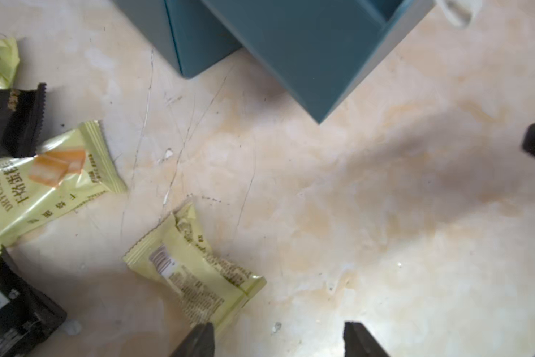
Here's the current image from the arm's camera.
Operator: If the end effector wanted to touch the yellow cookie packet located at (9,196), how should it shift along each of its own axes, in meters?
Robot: Left 0.158 meters, up 0.024 meters, forward 0.066 meters
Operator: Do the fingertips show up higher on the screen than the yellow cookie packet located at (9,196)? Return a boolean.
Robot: False
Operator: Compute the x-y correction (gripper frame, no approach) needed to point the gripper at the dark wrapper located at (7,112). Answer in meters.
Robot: Left 0.164 meters, up 0.065 meters
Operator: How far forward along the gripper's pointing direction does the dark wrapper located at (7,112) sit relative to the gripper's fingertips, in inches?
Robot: 3.6 inches
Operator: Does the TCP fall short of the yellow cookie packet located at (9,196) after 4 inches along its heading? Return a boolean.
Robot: False
